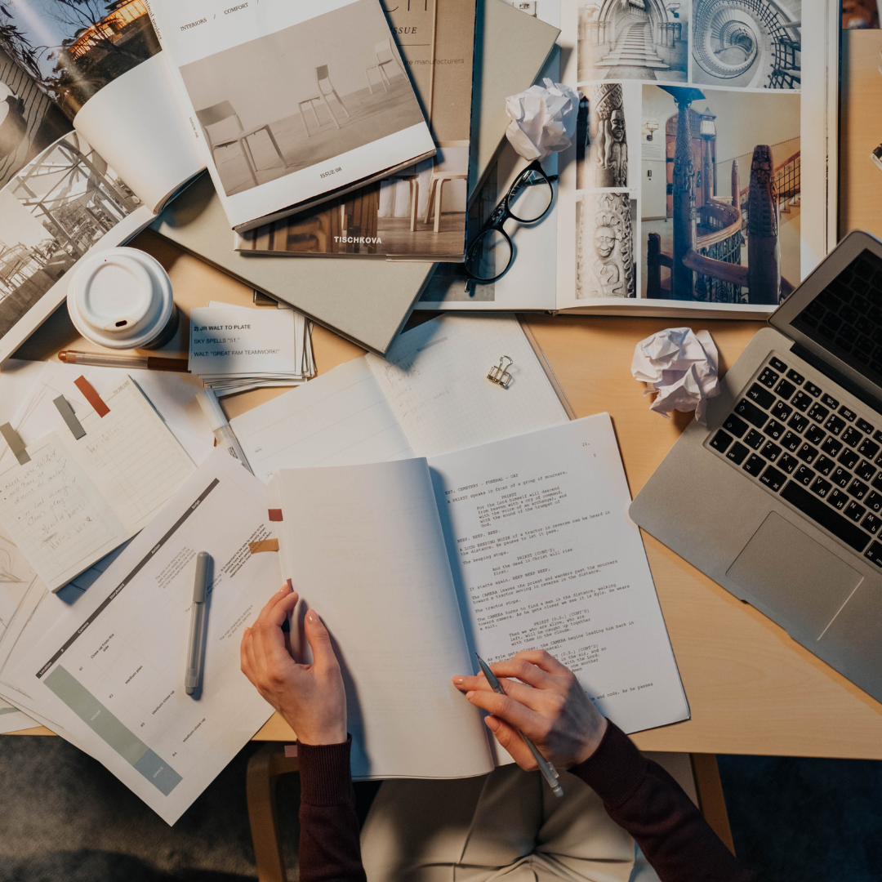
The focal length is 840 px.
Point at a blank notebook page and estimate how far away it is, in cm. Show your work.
Location: (462, 385)
Edge pixels: (374, 374), (555, 394)
Size in pixels = sqrt((555 - 374)**2 + (394 - 374)**2) = 182 px
Physical size ~ 17.5 cm
Distance from the camera = focal length * physical size / size in pixels = 840 * 17.5 / 182 = 80.8 cm
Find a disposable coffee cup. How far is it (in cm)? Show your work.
Location: (122, 300)
Edge pixels: (73, 273), (176, 330)
Size in pixels = sqrt((176 - 73)**2 + (330 - 273)**2) = 118 px
Physical size ~ 10.2 cm
Distance from the camera = focal length * physical size / size in pixels = 840 * 10.2 / 118 = 72.6 cm
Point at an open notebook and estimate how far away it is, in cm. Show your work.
Location: (474, 586)
Edge pixels: (283, 576), (653, 590)
Size in pixels = sqrt((653 - 283)**2 + (590 - 576)**2) = 370 px
Physical size ~ 34.0 cm
Distance from the camera = focal length * physical size / size in pixels = 840 * 34.0 / 370 = 77.2 cm
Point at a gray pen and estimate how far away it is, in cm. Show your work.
Location: (198, 625)
Edge pixels: (190, 694), (202, 551)
Size in pixels = sqrt((202 - 190)**2 + (694 - 551)**2) = 144 px
Physical size ~ 13.0 cm
Distance from the camera = focal length * physical size / size in pixels = 840 * 13.0 / 144 = 75.8 cm
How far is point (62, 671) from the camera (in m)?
0.748
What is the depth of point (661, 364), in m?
0.768
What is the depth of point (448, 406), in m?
0.802
